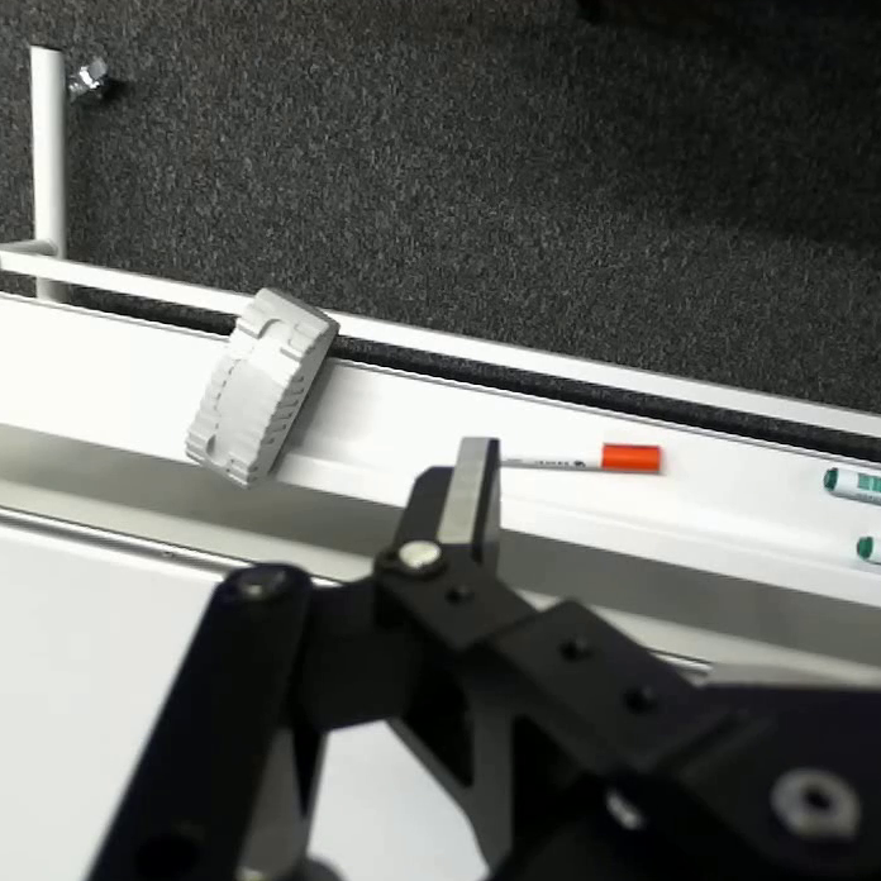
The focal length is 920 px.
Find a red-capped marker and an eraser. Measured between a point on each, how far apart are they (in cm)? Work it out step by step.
Red-capped marker: at (632, 460), depth ≈ 63.4 cm
Eraser: at (260, 384), depth ≈ 58.2 cm
Offset across the image ≈ 24.6 cm
Depth offset = 63.4 - 58.2 = 5.2 cm
Total distance = √(offset across the image² + depth offset²) = √(24.6² + 5.2²) = 25.1 cm
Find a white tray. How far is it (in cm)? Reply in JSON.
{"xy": [43, 371], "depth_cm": 69.9}
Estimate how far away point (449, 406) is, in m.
0.67
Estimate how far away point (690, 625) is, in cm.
111.3
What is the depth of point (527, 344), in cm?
130.5
